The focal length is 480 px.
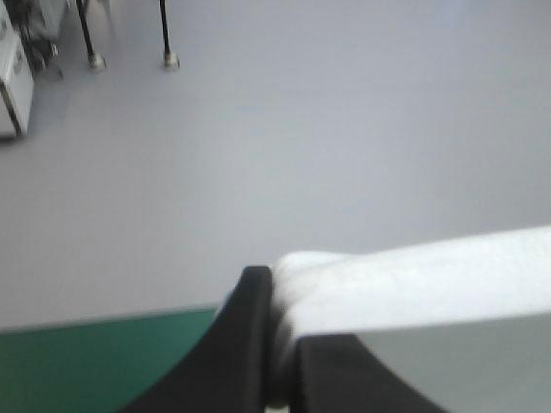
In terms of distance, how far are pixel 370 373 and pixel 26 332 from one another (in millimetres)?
487

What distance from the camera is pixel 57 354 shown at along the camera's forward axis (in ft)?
1.521

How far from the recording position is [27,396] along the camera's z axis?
43.5 cm

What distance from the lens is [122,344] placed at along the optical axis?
0.475m

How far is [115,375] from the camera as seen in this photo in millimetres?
453

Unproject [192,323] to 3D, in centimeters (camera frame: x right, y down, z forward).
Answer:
(-8.5, 11.9, 49.6)

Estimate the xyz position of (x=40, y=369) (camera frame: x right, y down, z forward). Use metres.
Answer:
(-0.215, 0.149, 0.453)

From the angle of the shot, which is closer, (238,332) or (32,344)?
(238,332)

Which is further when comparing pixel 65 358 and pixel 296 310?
pixel 65 358

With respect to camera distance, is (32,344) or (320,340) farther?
(32,344)

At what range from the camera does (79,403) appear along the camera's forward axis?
433 millimetres

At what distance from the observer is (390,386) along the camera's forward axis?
0.071 metres

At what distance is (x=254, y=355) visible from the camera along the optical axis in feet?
0.267

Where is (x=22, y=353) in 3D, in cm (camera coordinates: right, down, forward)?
(-23.7, 13.8, 46.2)

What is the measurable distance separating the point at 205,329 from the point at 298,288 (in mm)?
411

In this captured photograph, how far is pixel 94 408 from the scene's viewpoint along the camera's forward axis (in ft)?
1.415

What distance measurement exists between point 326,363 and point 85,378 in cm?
43.4

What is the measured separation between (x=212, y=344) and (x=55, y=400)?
0.420 meters

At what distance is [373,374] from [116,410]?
1.370 ft

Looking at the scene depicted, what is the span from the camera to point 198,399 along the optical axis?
2.62 inches
